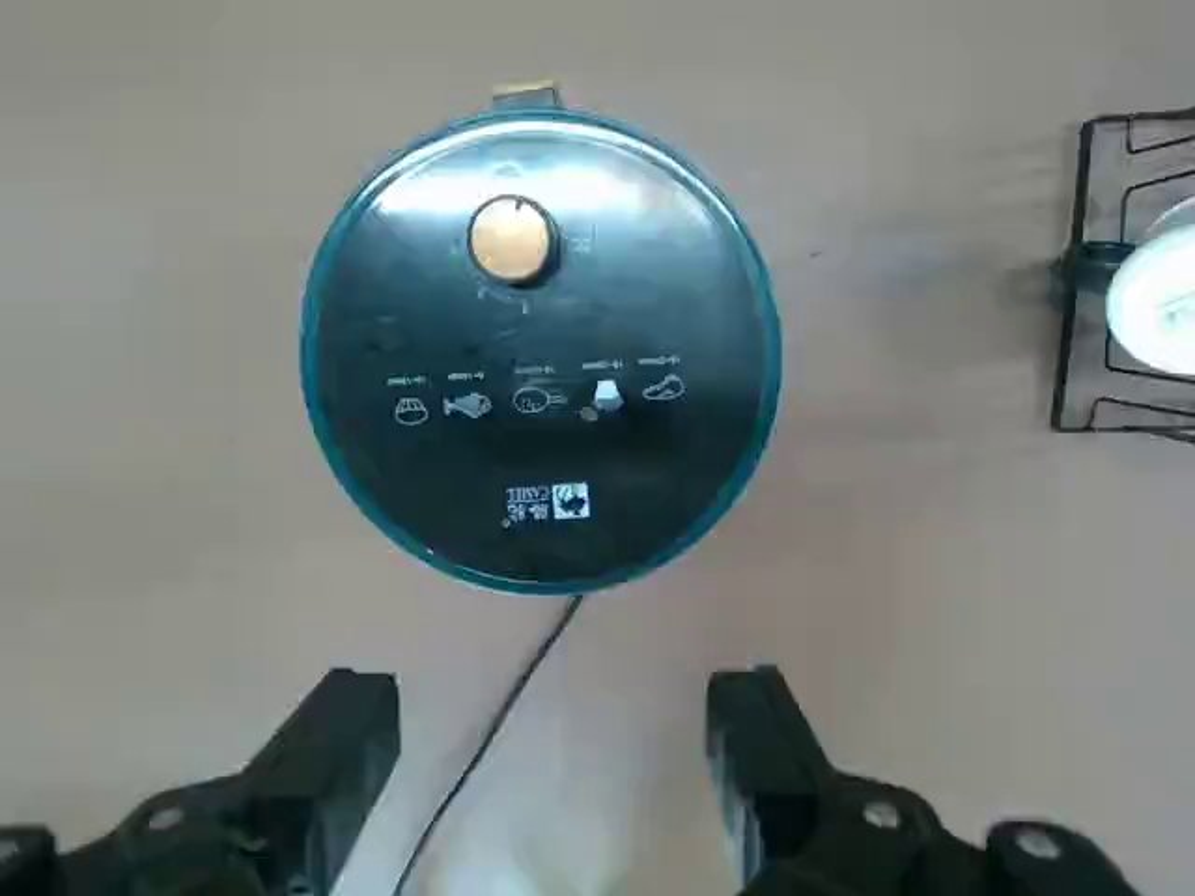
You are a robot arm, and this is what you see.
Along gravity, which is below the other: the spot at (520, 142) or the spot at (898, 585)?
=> It's the spot at (898, 585).
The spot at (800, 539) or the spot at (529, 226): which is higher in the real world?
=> The spot at (529, 226) is higher.
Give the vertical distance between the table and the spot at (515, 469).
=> Its height is 26.2 cm.
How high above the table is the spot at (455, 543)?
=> It's 26.2 cm up.
